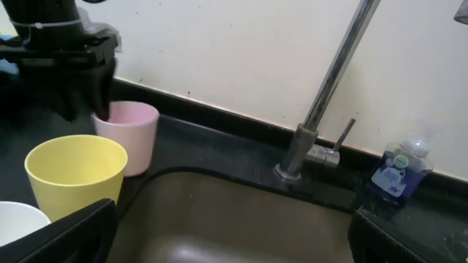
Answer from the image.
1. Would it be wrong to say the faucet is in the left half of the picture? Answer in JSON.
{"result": "yes"}
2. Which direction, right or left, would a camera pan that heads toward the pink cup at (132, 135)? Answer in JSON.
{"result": "left"}
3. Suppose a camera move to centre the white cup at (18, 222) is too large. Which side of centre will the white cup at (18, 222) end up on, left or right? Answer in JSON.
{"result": "right"}
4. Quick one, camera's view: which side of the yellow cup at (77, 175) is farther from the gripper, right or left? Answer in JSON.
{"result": "left"}
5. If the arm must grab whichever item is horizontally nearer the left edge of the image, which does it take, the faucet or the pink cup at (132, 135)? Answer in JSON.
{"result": "the pink cup"}
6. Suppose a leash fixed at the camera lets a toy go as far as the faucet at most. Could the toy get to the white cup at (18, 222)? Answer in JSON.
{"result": "yes"}
